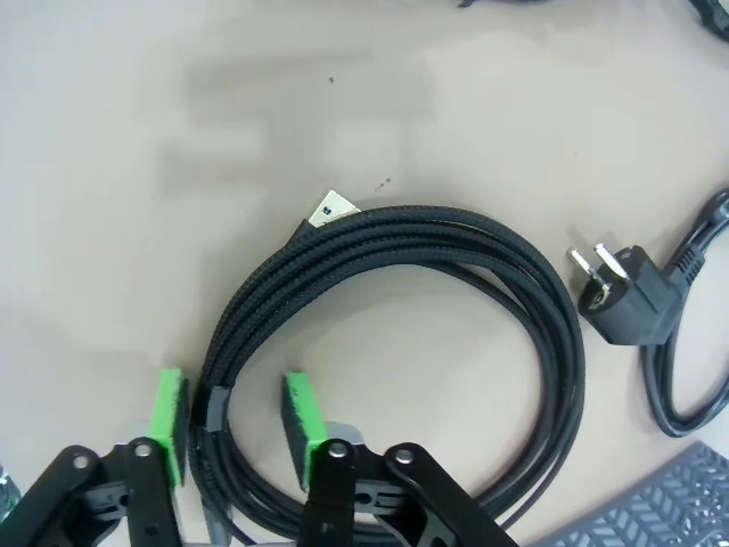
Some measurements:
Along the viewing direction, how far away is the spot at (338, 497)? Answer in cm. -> 8.0 centimeters
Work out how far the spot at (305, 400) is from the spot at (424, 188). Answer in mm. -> 80 millimeters
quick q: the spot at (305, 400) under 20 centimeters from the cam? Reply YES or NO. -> YES
